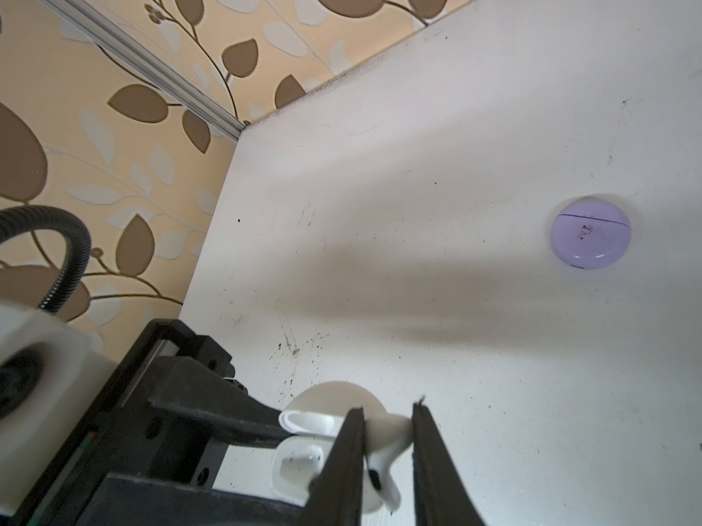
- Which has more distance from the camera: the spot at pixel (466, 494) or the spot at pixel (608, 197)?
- the spot at pixel (608, 197)
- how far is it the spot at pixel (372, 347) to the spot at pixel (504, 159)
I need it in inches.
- 8.6 inches
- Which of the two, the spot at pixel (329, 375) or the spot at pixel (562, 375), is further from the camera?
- the spot at pixel (329, 375)
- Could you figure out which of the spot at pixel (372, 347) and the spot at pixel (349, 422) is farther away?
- the spot at pixel (372, 347)
